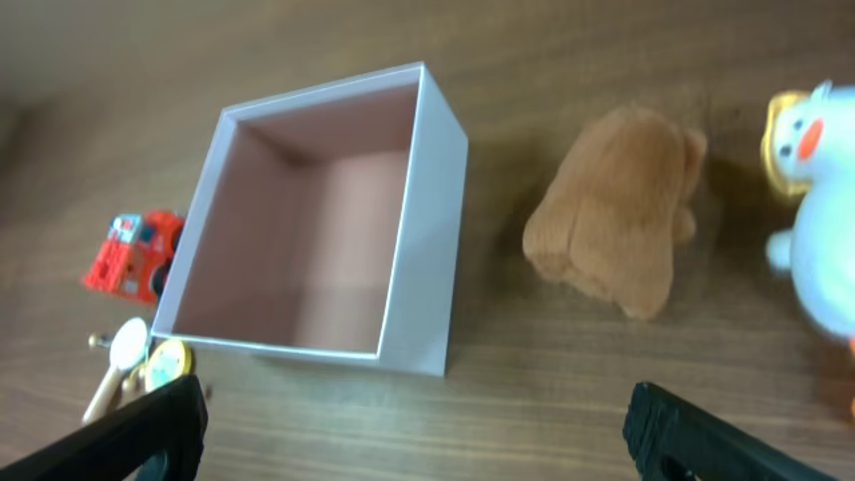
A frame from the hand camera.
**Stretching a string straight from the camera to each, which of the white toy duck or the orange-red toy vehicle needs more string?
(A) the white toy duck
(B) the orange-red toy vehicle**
(B)

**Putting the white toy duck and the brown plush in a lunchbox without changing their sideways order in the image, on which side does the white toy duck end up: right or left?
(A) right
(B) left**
(A)

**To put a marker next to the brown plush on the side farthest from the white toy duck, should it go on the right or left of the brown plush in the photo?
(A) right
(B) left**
(B)

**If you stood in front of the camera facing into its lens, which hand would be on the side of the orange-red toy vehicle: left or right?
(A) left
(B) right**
(B)

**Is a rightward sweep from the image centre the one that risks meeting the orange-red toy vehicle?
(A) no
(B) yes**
(A)

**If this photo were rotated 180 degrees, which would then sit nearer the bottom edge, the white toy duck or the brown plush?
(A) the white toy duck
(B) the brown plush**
(A)

